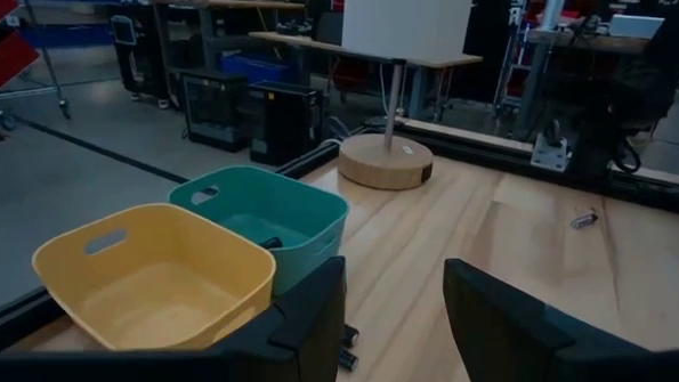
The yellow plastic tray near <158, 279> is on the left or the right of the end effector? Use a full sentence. In the photo, the yellow plastic tray near <158, 279> is found to the left of the gripper.
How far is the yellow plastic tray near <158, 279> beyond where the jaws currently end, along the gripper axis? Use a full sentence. The axial distance from the jaws to the yellow plastic tray near <158, 279> is 17.9 cm.
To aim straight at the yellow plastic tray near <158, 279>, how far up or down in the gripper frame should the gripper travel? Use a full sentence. Relative to where the jaws point in the wrist view, the yellow plastic tray near <158, 279> is 11.0 cm down.
